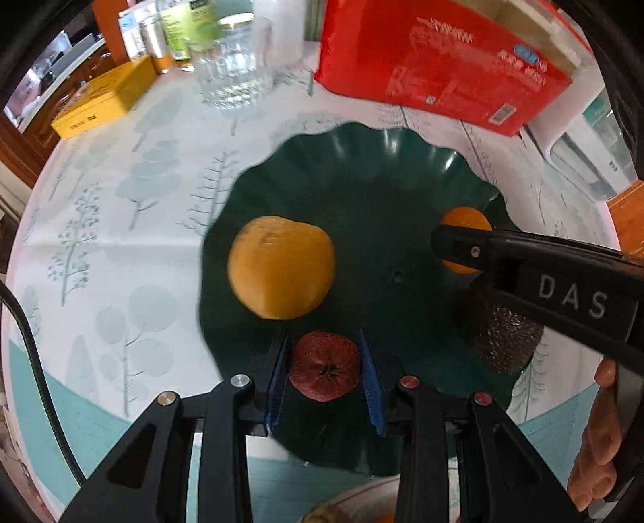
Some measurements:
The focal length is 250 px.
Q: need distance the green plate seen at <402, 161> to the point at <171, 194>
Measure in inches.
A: About 7.4 inches.
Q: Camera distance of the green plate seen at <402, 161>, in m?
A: It's roughly 0.173 metres from the lens.
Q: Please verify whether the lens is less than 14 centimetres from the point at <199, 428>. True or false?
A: True
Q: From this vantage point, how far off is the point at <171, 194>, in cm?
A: I'd say 16.9 centimetres.
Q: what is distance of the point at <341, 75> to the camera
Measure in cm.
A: Maybe 18.6 centimetres.
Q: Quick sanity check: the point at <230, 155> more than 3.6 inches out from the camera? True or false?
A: True
